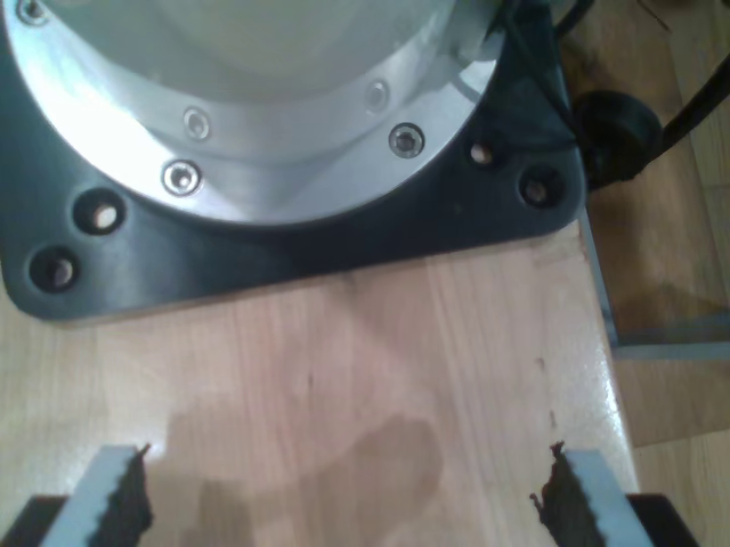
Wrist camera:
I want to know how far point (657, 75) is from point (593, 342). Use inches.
~32.6 inches
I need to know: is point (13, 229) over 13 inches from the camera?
Nope
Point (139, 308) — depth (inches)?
~6.7 inches
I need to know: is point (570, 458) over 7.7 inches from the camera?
Nope
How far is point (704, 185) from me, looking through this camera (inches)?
~34.0 inches
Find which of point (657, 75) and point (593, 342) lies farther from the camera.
Point (657, 75)
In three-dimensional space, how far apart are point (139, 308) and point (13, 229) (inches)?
~1.4 inches
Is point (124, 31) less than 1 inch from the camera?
Nope
